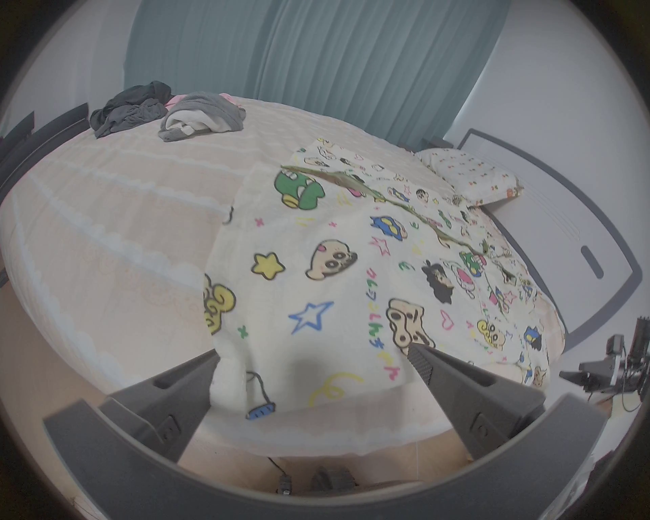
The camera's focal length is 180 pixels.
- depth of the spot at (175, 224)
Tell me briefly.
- Somewhere near 11.7 centimetres.
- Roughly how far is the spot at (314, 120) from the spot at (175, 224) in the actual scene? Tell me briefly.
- Estimated: 95.8 centimetres.
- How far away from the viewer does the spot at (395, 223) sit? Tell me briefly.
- 20.5 centimetres, roughly.
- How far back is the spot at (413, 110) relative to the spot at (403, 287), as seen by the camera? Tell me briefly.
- About 99.1 centimetres.
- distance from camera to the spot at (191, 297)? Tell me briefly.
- 9.1 centimetres or so.
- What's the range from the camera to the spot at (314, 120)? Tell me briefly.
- Approximately 76.7 centimetres.
